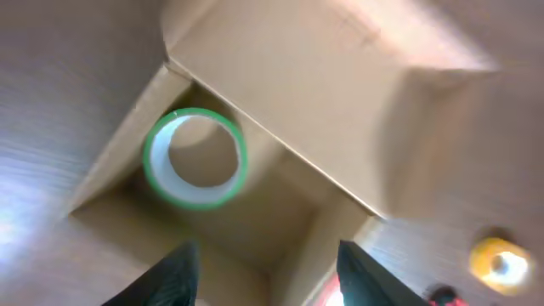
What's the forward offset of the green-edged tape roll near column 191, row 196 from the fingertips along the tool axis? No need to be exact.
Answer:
In the pointing direction, the distance still to close between the jaws and the green-edged tape roll near column 191, row 196 is 16 cm.
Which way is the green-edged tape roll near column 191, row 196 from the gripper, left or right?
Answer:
For alignment with the green-edged tape roll near column 191, row 196, the direction of travel is left.
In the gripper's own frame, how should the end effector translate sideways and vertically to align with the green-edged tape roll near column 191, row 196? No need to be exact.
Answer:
The sideways and vertical offset from the gripper's axis to the green-edged tape roll near column 191, row 196 is 8 cm left and 9 cm down.
